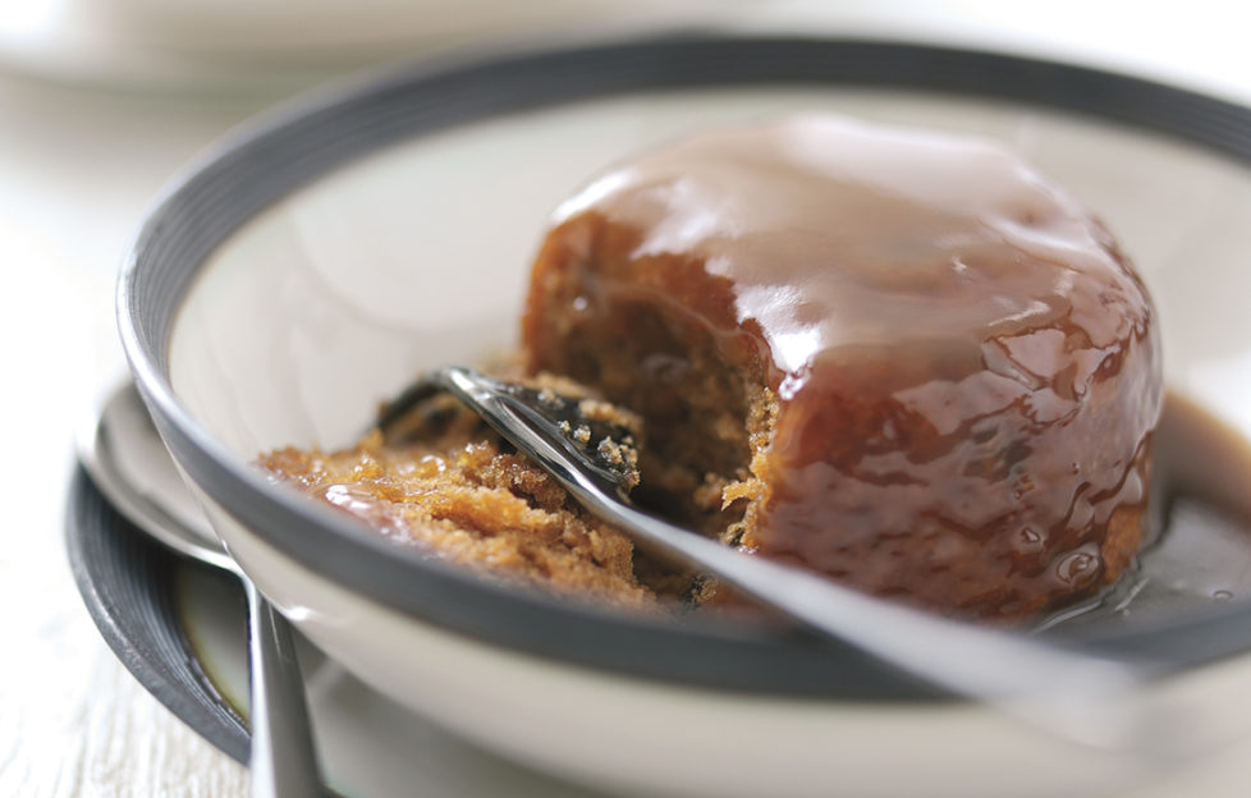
**Question:** How much distance separates the camera from the point at (63, 657)?
**Answer:** approx. 10.6 in

**Question:** I need to know if the spoon at pixel (806, 596) is closer than 11 in to the camera.
**Answer:** yes

**Question:** Estimate the distance between the camera and the point at (883, 308).
**Answer:** approx. 9.8 in

**Question:** I'd like the distance from the camera to the point at (542, 547).
**Answer:** approx. 9.9 in

